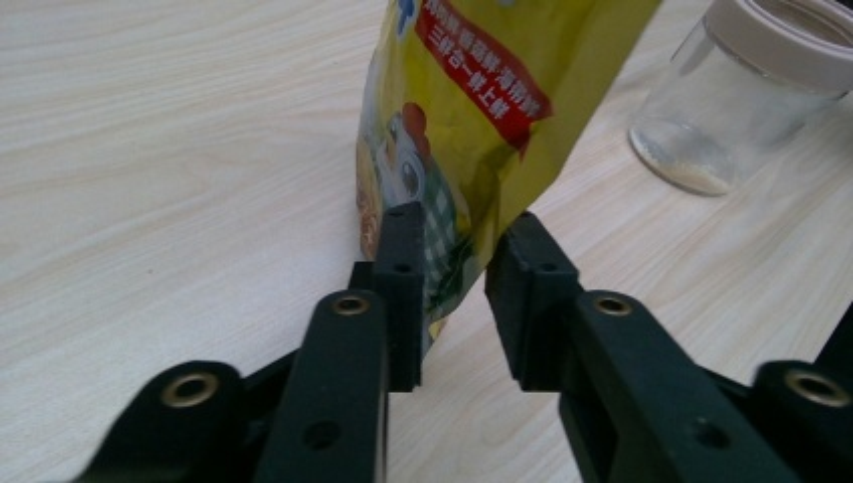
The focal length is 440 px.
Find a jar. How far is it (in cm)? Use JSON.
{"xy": [759, 73], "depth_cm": 20.7}
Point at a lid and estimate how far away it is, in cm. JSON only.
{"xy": [789, 35], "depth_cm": 19.3}
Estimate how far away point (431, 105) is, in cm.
9.1
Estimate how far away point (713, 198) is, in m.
0.27
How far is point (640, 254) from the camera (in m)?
0.23
